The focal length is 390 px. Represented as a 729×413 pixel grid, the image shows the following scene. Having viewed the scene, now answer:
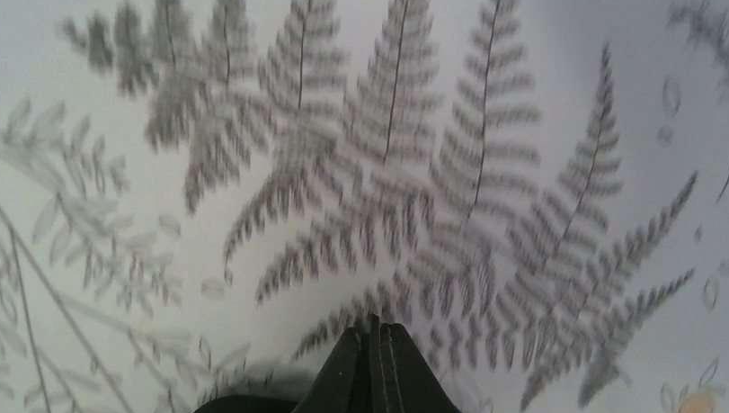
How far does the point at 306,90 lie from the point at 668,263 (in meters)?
0.106

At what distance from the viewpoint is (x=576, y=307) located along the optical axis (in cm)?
10.3

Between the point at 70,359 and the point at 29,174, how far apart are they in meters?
0.042

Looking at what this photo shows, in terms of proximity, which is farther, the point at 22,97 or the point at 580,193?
the point at 580,193

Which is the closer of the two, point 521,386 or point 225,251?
point 225,251

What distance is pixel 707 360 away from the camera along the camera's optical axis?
0.377 feet

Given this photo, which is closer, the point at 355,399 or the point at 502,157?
the point at 355,399

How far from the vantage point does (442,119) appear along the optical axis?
8.5 cm

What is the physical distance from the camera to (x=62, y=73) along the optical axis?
72 mm

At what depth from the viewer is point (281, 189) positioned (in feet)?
0.275

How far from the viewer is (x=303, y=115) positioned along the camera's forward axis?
3.17 inches

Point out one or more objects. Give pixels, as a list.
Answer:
- case (226, 409)

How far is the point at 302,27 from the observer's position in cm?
7.6

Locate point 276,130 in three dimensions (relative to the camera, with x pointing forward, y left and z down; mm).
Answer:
(81, 18, -16)

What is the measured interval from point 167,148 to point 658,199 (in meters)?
0.118

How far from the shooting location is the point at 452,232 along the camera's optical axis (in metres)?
0.092

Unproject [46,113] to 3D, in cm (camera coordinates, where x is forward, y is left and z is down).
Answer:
(7.4, 6.1, -1.8)

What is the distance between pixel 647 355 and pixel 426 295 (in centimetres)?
7.3
